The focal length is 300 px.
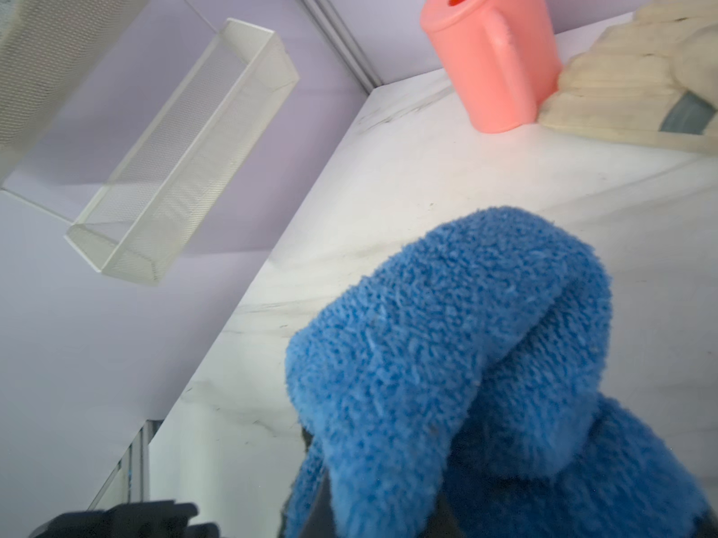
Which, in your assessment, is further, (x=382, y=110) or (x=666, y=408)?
(x=382, y=110)

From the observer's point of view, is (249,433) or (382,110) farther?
(382,110)

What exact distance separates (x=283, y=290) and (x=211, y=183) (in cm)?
16.4

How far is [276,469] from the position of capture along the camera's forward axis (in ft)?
0.992

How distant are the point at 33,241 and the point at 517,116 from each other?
1.972ft

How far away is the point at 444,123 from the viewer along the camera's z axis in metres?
0.378

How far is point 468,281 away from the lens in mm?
68

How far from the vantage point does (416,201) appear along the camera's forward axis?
346 millimetres

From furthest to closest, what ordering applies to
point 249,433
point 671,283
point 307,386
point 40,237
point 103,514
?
point 40,237
point 249,433
point 671,283
point 103,514
point 307,386

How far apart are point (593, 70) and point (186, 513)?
1.312 feet

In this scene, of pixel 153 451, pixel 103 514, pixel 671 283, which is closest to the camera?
pixel 103 514

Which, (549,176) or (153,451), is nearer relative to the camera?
(549,176)

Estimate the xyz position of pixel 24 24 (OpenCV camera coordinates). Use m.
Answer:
(-0.288, -0.197, 0.272)

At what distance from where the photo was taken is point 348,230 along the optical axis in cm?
41.3

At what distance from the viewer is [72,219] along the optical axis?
0.427m

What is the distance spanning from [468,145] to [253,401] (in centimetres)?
37.8

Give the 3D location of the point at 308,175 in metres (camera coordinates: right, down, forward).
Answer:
(-0.098, -0.172, 0.598)

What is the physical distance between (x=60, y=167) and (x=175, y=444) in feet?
1.249

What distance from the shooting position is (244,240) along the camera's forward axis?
56.8 centimetres

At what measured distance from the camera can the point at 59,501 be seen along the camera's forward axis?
52.6cm

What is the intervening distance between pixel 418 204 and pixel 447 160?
5.9cm

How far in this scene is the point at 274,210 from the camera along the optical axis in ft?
1.912

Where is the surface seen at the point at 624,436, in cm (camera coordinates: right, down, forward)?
(6.9, 4.1, 7.5)
